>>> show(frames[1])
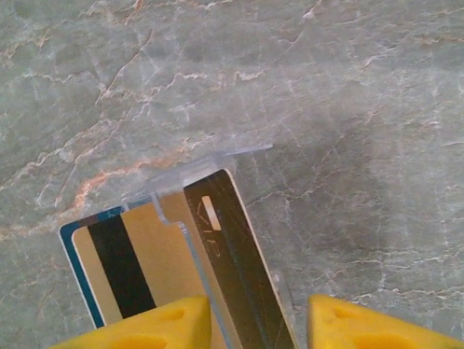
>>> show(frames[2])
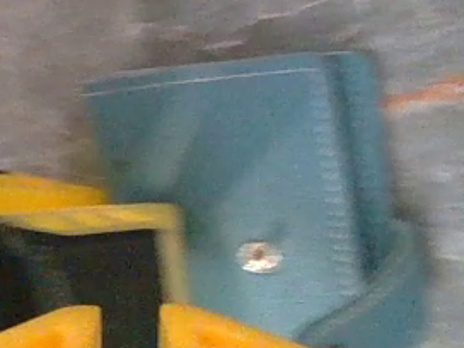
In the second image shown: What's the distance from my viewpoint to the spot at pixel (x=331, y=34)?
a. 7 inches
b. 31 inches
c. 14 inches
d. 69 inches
a
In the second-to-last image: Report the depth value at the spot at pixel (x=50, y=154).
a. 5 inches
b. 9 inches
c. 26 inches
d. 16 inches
b
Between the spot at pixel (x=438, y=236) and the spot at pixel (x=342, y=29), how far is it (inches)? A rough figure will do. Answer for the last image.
2 inches
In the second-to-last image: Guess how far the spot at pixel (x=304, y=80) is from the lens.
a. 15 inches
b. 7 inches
b
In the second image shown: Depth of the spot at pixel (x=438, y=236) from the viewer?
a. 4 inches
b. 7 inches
b
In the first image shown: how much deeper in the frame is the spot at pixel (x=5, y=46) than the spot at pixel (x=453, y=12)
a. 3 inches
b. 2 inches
a
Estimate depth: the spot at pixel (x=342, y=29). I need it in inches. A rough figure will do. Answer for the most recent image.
6 inches
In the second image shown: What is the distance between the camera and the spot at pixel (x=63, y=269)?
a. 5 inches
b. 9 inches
a
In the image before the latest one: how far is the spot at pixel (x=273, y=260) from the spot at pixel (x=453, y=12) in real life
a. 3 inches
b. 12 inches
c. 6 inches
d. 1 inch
c
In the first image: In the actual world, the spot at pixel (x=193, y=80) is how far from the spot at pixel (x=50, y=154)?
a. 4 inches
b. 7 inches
a
